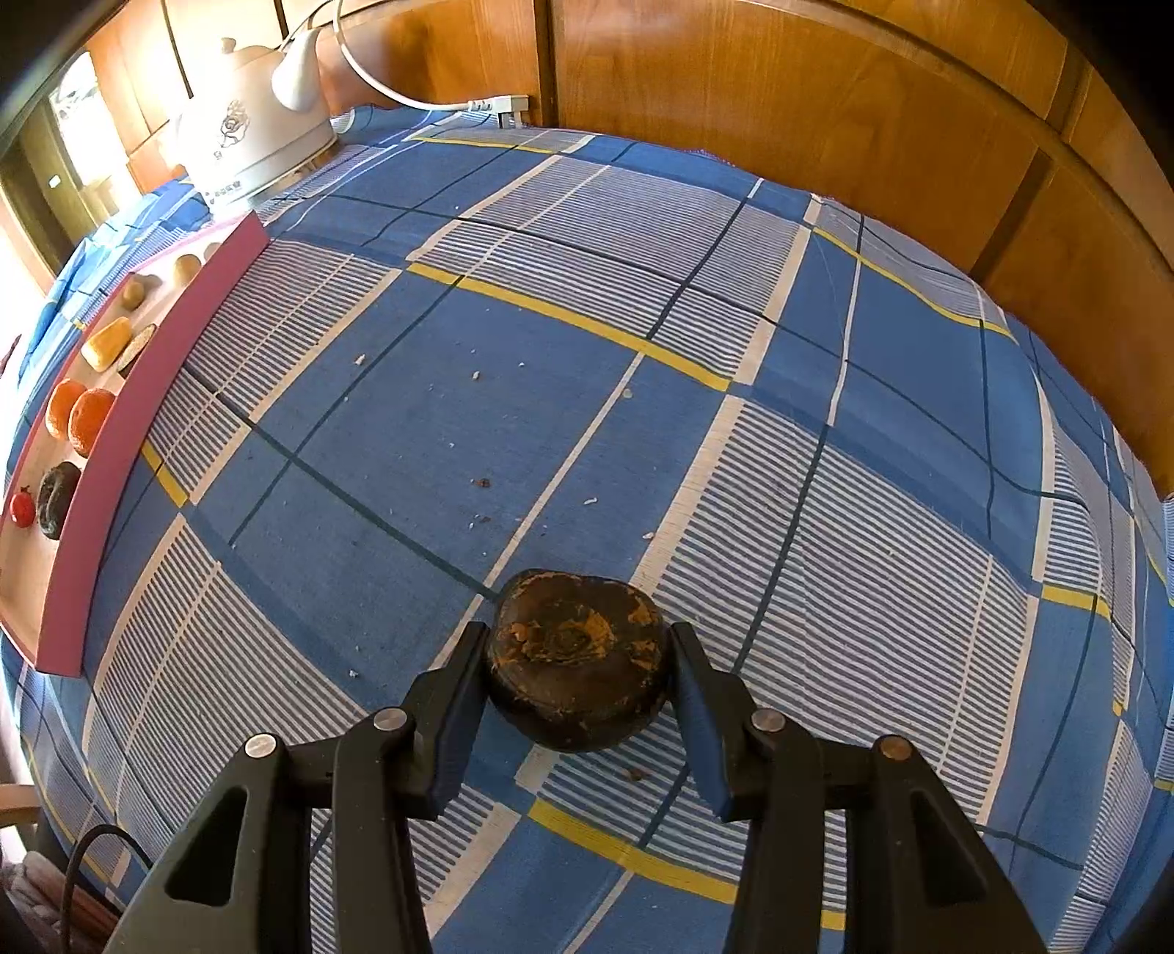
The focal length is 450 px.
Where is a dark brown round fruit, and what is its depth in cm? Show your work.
Position in the image: (577, 650)
Edges: (485, 652), (668, 674)
Size in the image = √((668 − 485)² + (674 − 652)²) = 184 px
Real size ≈ 4.5 cm
Depth = focal length × real size / size in the image = 450 × 4.5 / 184 = 11.0 cm
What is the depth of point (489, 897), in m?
0.093
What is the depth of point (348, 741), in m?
0.067
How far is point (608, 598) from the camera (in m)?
0.113
